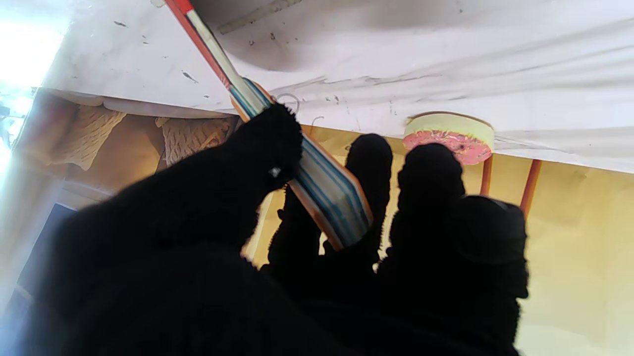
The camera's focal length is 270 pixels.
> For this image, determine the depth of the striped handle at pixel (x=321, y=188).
About 9.6 centimeters from the camera.
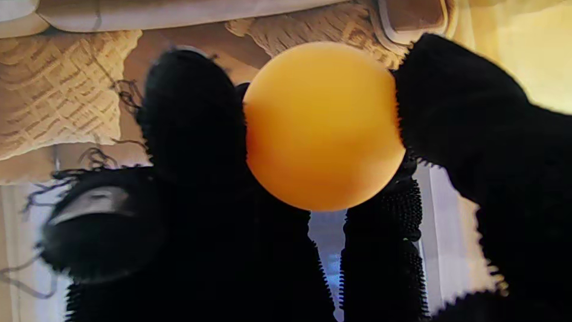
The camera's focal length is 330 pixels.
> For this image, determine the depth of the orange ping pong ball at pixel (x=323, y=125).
About 8.5 centimeters from the camera.
